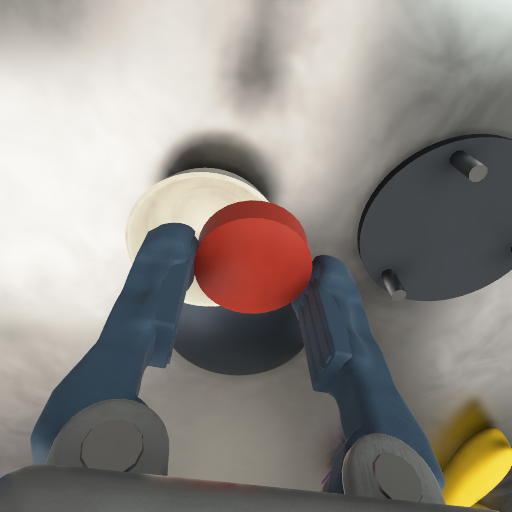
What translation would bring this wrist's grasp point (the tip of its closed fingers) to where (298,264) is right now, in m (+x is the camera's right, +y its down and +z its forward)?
(0.015, -0.002, -0.013)

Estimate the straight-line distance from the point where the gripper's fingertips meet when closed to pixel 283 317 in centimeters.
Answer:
22.7

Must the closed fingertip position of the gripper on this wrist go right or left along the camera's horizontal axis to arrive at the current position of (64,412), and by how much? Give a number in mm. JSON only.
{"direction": "left", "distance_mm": 30}

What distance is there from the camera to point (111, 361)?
0.240 feet

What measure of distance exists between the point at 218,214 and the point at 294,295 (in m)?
0.04

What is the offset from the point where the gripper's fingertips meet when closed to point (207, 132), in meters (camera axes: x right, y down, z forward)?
(-0.031, -0.090, 0.134)

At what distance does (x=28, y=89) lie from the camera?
0.785 ft

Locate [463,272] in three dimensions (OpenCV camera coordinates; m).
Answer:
(0.181, 0.014, 0.323)

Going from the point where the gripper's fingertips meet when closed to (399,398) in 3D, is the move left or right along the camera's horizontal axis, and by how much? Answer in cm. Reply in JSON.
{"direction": "right", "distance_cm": 3.6}

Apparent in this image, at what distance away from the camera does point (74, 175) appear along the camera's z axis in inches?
10.74

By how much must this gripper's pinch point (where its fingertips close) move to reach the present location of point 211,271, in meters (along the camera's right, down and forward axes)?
(-0.011, 0.000, -0.013)

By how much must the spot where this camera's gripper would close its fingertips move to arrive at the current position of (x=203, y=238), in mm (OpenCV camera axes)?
(-13, -10, -16)

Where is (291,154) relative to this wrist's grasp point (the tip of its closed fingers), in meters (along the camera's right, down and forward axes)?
(0.028, -0.078, 0.145)

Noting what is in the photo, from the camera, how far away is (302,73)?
238 mm

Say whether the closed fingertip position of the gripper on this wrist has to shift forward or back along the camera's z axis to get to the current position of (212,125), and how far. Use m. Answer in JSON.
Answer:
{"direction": "forward", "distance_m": 0.132}

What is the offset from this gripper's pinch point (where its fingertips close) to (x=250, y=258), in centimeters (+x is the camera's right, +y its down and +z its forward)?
(0.1, -0.4, -1.6)

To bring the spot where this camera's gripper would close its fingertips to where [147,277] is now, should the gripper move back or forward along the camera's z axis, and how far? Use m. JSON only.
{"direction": "back", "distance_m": 0.027}

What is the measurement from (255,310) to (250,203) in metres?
0.04

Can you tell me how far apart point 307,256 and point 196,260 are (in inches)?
1.30

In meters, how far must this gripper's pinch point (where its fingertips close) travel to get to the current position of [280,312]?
0.22
